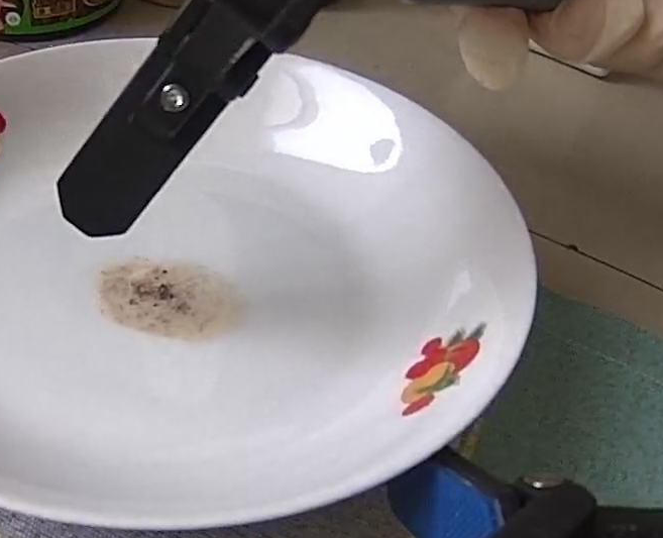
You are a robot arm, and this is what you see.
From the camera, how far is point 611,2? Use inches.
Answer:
7 inches
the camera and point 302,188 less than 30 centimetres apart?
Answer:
Yes
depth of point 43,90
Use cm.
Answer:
21 centimetres
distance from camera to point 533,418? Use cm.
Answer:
23 centimetres
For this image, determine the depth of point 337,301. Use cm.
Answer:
18 centimetres
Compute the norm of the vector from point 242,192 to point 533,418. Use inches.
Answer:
5 inches
